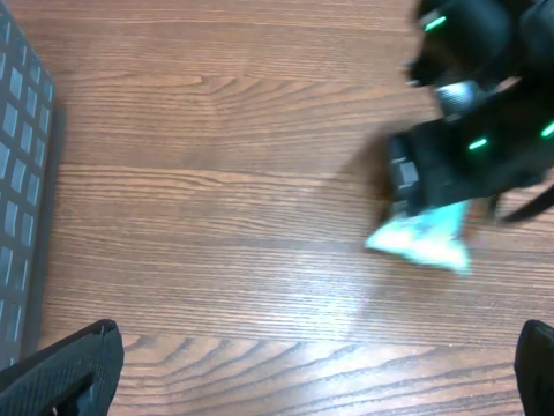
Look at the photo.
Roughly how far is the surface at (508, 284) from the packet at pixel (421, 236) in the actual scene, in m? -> It comes to 0.098 meters.
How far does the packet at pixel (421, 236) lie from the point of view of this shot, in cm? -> Roughly 32.2 centimeters from the viewpoint.
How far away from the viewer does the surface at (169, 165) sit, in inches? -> 15.6 inches or so.
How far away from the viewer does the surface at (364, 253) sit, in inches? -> Depth: 13.7 inches.
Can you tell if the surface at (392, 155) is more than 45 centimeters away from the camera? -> No.
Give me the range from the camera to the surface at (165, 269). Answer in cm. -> Maybe 35.3 centimeters.
